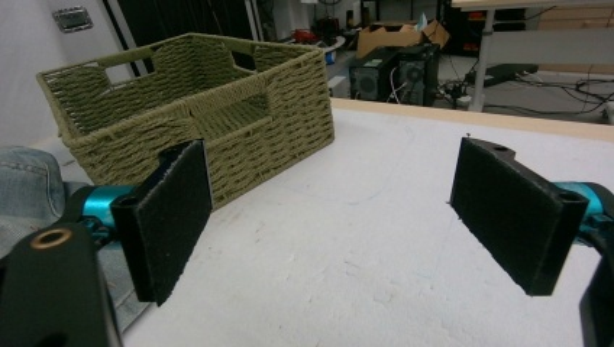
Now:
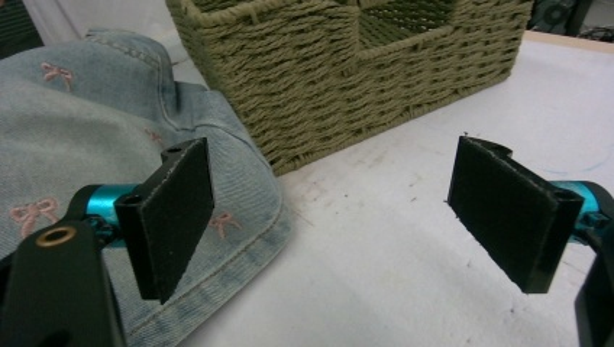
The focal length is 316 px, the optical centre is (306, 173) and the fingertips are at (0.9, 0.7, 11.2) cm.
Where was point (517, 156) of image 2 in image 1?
[329, 196]
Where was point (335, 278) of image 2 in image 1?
[195, 309]
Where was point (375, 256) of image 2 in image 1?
[225, 286]
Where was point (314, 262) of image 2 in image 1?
[181, 302]
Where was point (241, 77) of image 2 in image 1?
[109, 176]
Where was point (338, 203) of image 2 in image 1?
[203, 254]
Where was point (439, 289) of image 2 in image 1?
[266, 300]
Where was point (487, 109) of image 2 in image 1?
[317, 165]
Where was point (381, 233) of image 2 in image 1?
[232, 270]
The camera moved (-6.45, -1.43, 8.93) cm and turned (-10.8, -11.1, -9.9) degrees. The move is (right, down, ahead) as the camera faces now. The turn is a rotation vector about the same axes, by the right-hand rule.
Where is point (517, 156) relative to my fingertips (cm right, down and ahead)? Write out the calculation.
In image 1: (329, 196)
Lens distortion: small
With the camera's turn undone = (329, 196) rotated by (10.8, 11.1, 9.9) degrees = (393, 145)
Disparity in x = 393 - 517 = -124 px
Pixels from centre = 393 - 306 = 87 px
Depth = (focal length * move right - pixels from centre * move ahead) / disparity = (316 * (-6.45) - 87 * 8.93) / (-124) = (-2038.2 - 776.91) / (-124) = -2815.11 / (-124) = 22.7 cm
Right of the camera = (x - centre x) * depth / focal length = (517 - 306) * 22.7 / 316 = 15.2 cm
Down from the camera = (y - centre y) * depth / focal length = (156 - 173) * 22.7 / 316 = -1.2 cm
Offset = (right, down, depth) - fingertips = (15.2, -1.2, 22.7) - (0.9, 0.7, 11.2) = (14.3, -1.9, 11.5) cm
Would the fingertips close on that exact spot? no
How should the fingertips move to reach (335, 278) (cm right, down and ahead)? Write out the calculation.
In image 1: (195, 309)
Lens distortion: small
With the camera's turn undone = (195, 309) rotated by (10.8, 11.1, 9.9) degrees = (250, 225)
Disparity in x = 250 - 335 = -85 px
Pixels from centre = 250 - 306 = -56 px
Depth = (focal length * move right - pixels from centre * move ahead) / disparity = (316 * (-6.45) - (-56) * 8.93) / (-85) = (-2038.2 - (-500.08)) / (-85) = -1538.12 / (-85) = 18.1 cm
Right of the camera = (x - centre x) * depth / focal length = (335 - 306) * 18.1 / 316 = 1.7 cm
Down from the camera = (y - centre y) * depth / focal length = (278 - 173) * 18.1 / 316 = 6.0 cm
Offset = (right, down, depth) - fingertips = (1.7, 6.0, 18.1) - (0.9, 0.7, 11.2) = (0.8, 5.3, 6.9) cm
Would the fingertips close on that exact spot? no
